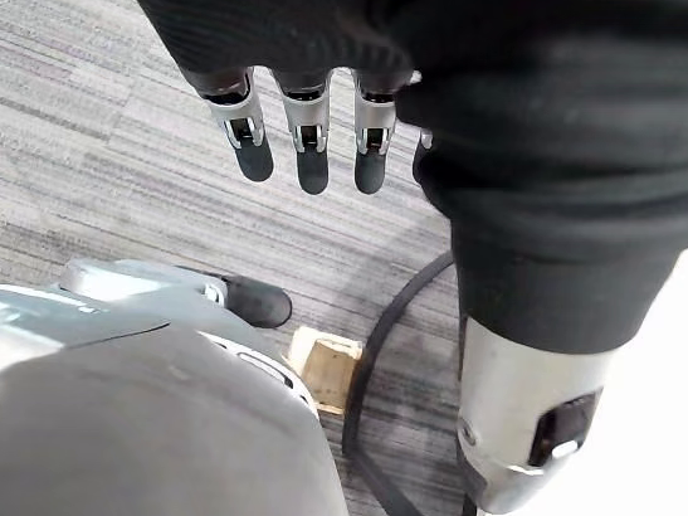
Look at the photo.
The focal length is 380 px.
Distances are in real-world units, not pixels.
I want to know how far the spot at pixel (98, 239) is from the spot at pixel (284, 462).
Looks like 53.8 centimeters.

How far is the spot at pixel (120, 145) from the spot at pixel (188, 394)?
About 56.1 centimeters.

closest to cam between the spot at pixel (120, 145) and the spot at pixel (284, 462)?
The spot at pixel (284, 462).

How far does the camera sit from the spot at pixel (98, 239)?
54.1 centimeters.

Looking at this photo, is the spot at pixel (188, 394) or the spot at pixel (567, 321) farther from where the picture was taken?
That's the spot at pixel (188, 394).

